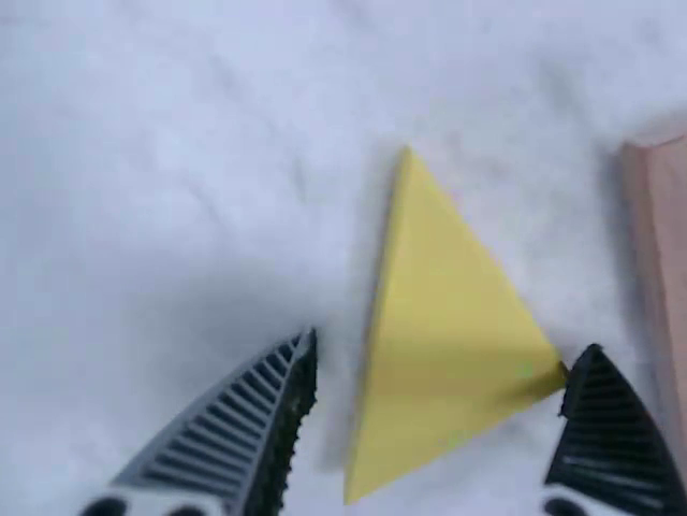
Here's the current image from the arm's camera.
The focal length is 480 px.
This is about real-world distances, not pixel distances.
line length point [227, 419] to point [368, 48]	75 mm
closer: point [227, 419] or point [365, 386]	point [227, 419]
point [365, 386] ↔ point [685, 364] distance	74 mm
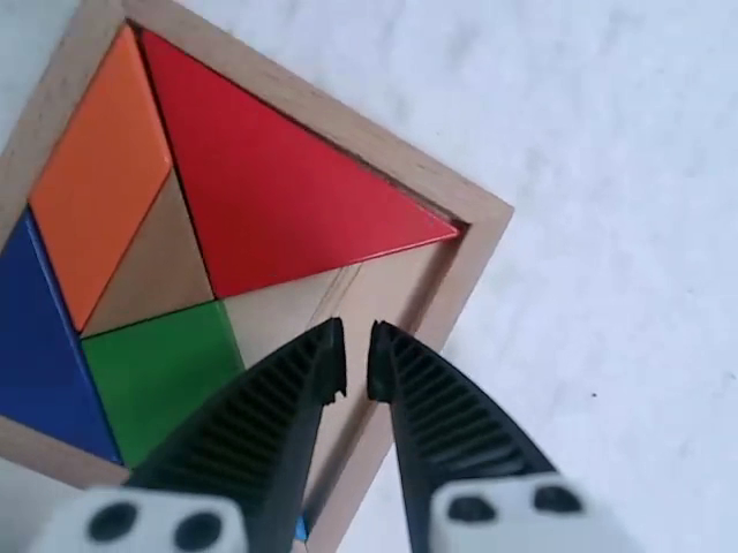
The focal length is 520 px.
line length point [291, 75] to point [354, 32]	24 mm
closer: point [550, 315] or point [106, 163]	point [106, 163]
point [321, 219] ↔ point [401, 340] distance	45 mm
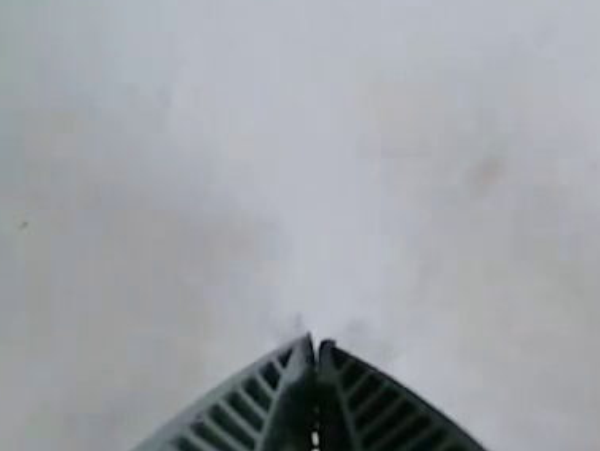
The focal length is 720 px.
line length point [145, 18] to point [89, 259]	63 mm
point [254, 27] ↔ point [197, 269] distance	63 mm
